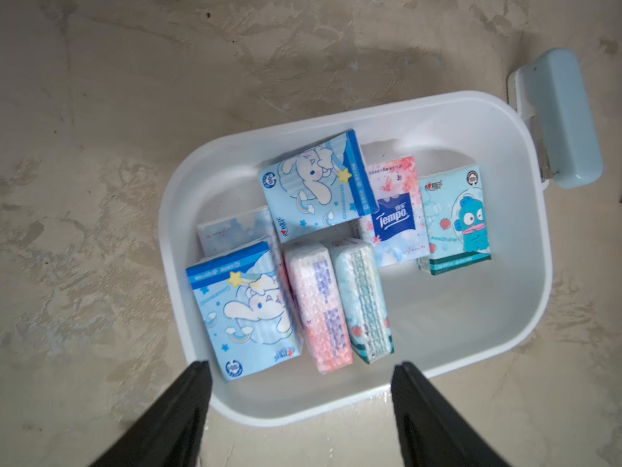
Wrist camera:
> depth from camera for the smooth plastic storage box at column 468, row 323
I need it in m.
0.201 metres
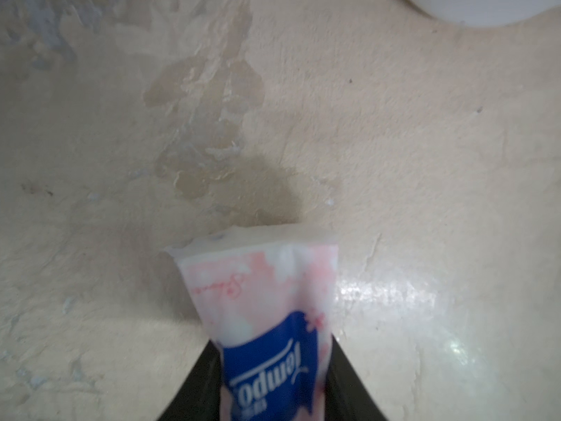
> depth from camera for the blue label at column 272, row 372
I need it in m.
0.065 metres
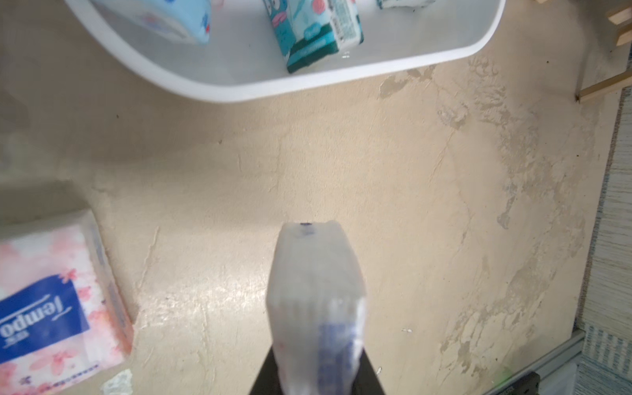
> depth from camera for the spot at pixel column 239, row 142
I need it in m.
0.174 metres
